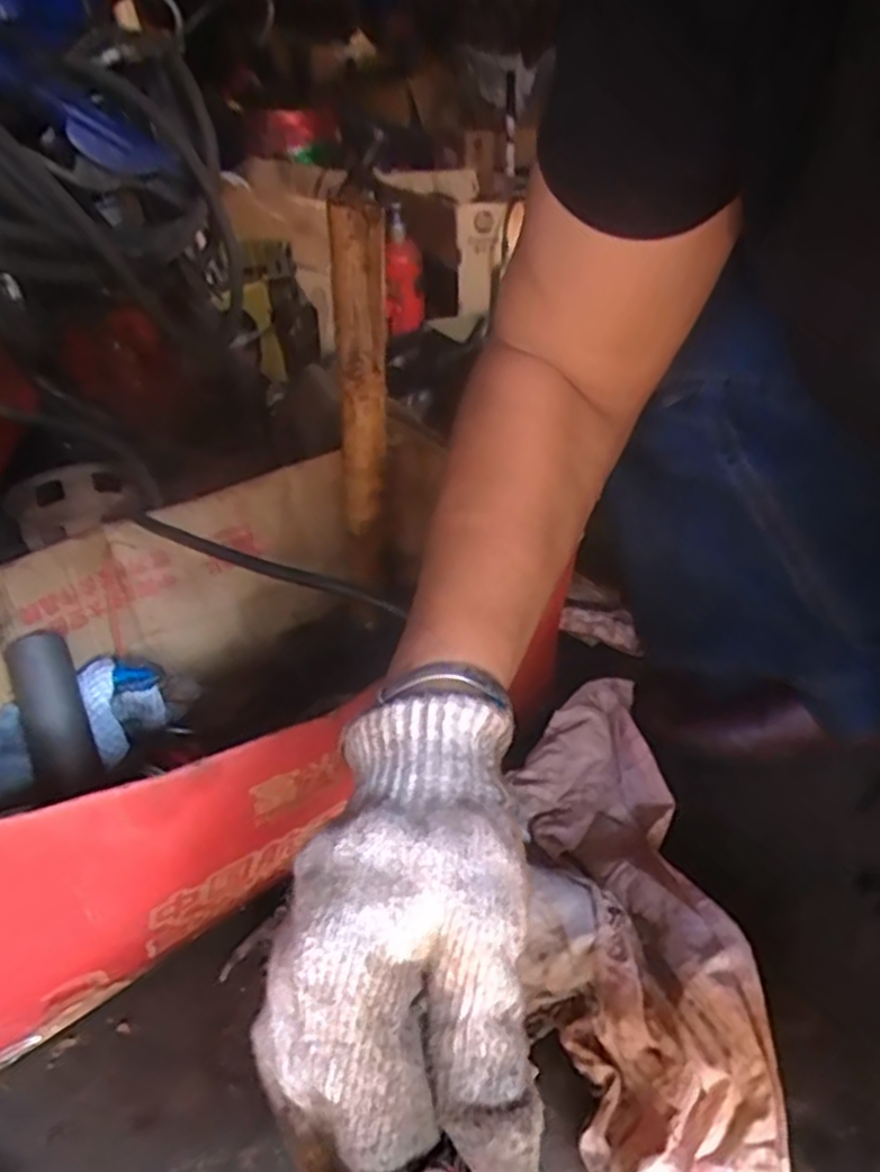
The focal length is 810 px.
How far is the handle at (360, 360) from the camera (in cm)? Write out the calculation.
Opposite edges: (352, 188), (369, 526)
Physical size ≈ 21.8 cm
Size in pixels = √((369 − 352)² + (526 − 188)²) = 338 px
Distance = focal length × physical size / size in pixels = 810 × 21.8 / 338 = 52.2 cm
